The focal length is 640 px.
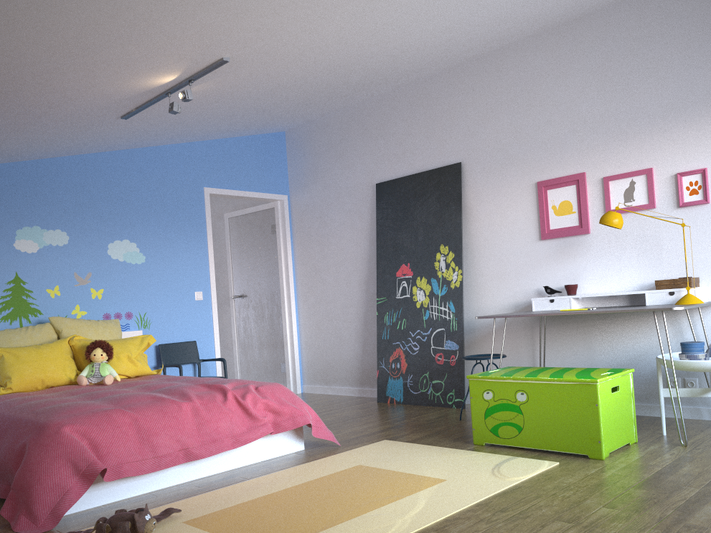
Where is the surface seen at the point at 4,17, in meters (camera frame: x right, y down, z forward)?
(-1.22, -0.86, 2.24)

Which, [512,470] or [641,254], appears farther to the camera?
[641,254]

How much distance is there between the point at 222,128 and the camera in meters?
5.72

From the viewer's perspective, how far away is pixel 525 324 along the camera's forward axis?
4923 millimetres

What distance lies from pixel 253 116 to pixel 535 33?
7.73 ft

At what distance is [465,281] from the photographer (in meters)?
5.31

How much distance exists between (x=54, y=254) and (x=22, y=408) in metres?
1.91

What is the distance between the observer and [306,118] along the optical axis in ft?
21.0

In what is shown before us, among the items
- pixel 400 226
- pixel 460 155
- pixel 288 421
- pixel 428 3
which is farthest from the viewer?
pixel 400 226

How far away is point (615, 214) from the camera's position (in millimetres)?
4023

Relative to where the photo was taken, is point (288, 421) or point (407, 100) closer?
point (288, 421)

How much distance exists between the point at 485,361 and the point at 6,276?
3.80m

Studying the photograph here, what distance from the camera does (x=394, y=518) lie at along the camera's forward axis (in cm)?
254

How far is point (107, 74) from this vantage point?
10.5 feet

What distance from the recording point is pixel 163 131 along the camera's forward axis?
5.19 metres

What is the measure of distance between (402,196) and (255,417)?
9.09 ft

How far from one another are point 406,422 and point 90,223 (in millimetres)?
3075

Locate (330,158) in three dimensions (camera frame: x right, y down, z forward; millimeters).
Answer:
(-253, -1079, 6453)

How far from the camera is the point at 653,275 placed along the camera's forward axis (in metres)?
4.26

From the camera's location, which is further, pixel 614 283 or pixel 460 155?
pixel 460 155

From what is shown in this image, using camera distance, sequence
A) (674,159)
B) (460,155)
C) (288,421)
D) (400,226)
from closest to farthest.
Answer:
(288,421)
(674,159)
(460,155)
(400,226)

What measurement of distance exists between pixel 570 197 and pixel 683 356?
151 centimetres

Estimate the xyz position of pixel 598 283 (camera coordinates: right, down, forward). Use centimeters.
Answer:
(173, 12, 452)
